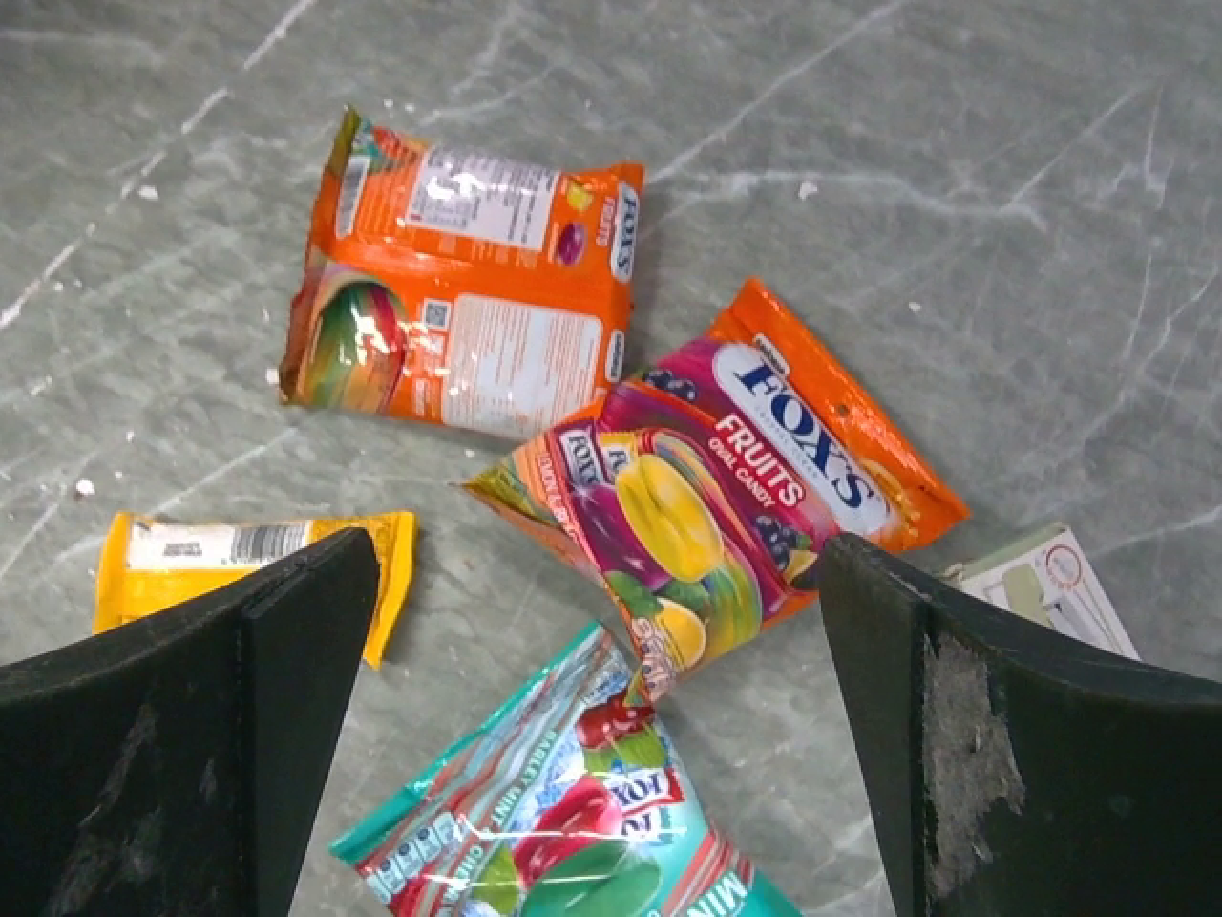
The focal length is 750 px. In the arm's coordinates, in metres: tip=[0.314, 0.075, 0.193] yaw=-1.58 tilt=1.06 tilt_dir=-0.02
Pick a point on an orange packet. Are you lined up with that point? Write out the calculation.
Orange packet: pixel (468, 287)
Spot straight below the gripper: (612, 560)
Offset right in the picture ~ -0.060 m
Offset up in the picture ~ 0.114 m
Picture right, in the arm's axes = (cos(yaw), sin(yaw)) = (cos(-1.58), sin(-1.58)) = (-0.009, -1.000)
Picture up, in the arm's axes = (-sin(yaw), cos(yaw)) = (1.000, -0.009)
Move = offset right * picture right + offset up * picture up = -0.060 * (-0.009, -1.000) + 0.114 * (1.000, -0.009) = (0.115, 0.059) m
New position = tip + move = (0.314, 0.075) + (0.115, 0.059) = (0.429, 0.134) m
Length of the move = sqrt(0.115**2 + 0.059**2) = 0.129 m
Lined up (within 0.02 m)? 0.129 >= 0.02, so no
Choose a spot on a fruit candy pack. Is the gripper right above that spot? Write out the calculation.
Fruit candy pack: pixel (726, 478)
Spot straight below the gripper: (612, 560)
Offset right in the picture ~ 0.045 m
Offset up in the picture ~ 0.032 m
Picture right, in the arm's axes = (cos(yaw), sin(yaw)) = (cos(-1.58), sin(-1.58)) = (-0.009, -1.000)
Picture up, in the arm's axes = (-sin(yaw), cos(yaw)) = (1.000, -0.009)
Move = offset right * picture right + offset up * picture up = 0.045 * (-0.009, -1.000) + 0.032 * (1.000, -0.009) = (0.032, -0.045) m
New position = tip + move = (0.314, 0.075) + (0.032, -0.045) = (0.346, 0.030) m
Length of the move = sqrt(0.032**2 + (-0.045)**2) = 0.055 m
Lined up (within 0.02 m)? 0.055 >= 0.02, so no
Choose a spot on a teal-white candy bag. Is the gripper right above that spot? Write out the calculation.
Teal-white candy bag: pixel (554, 822)
Spot straight below the gripper: (612, 560)
Offset right in the picture ~ -0.021 m
Offset up in the picture ~ -0.096 m
Picture right, in the arm's axes = (cos(yaw), sin(yaw)) = (cos(-1.58), sin(-1.58)) = (-0.009, -1.000)
Picture up, in the arm's axes = (-sin(yaw), cos(yaw)) = (1.000, -0.009)
Move = offset right * picture right + offset up * picture up = -0.021 * (-0.009, -1.000) + (-0.096) * (1.000, -0.009) = (-0.096, 0.022) m
New position = tip + move = (0.314, 0.075) + (-0.096, 0.022) = (0.218, 0.097) m
Length of the move = sqrt((-0.096)**2 + 0.022**2) = 0.098 m
Lined up (within 0.02 m)? 0.098 >= 0.02, so no
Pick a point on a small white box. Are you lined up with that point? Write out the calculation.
Small white box: pixel (1041, 583)
Spot straight below the gripper: (612, 560)
Offset right in the picture ~ 0.171 m
Offset up in the picture ~ -0.008 m
Picture right, in the arm's axes = (cos(yaw), sin(yaw)) = (cos(-1.58), sin(-1.58)) = (-0.009, -1.000)
Picture up, in the arm's axes = (-sin(yaw), cos(yaw)) = (1.000, -0.009)
Move = offset right * picture right + offset up * picture up = 0.171 * (-0.009, -1.000) + (-0.008) * (1.000, -0.009) = (-0.010, -0.171) m
New position = tip + move = (0.314, 0.075) + (-0.010, -0.171) = (0.304, -0.096) m
Length of the move = sqrt((-0.010)**2 + (-0.171)**2) = 0.171 m
Lined up (within 0.02 m)? 0.171 >= 0.02, so no
